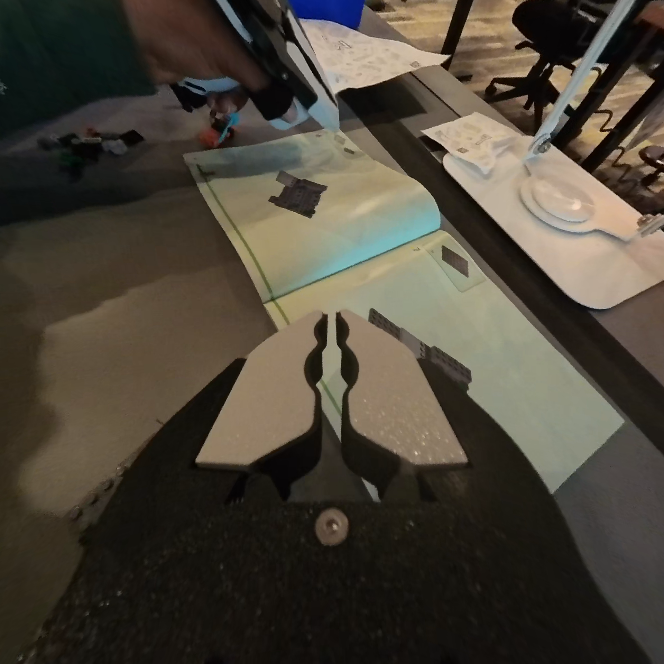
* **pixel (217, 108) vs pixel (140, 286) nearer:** Pixel (140, 286).
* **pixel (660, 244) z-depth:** 279 mm.
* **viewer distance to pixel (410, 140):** 330 mm.
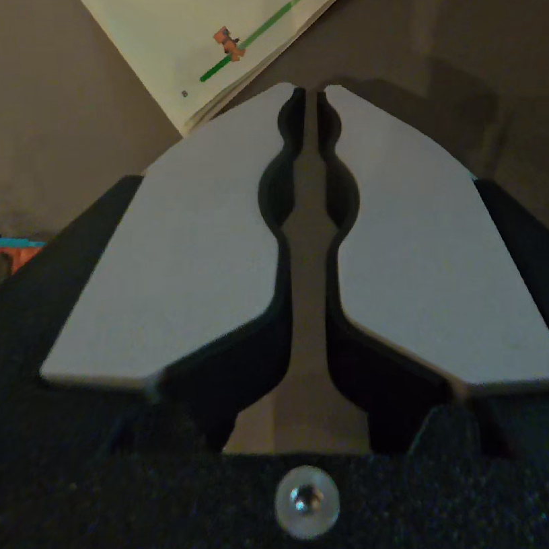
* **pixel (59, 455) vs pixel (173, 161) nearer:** Pixel (59, 455).
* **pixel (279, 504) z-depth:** 58 mm.
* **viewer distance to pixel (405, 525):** 55 mm.
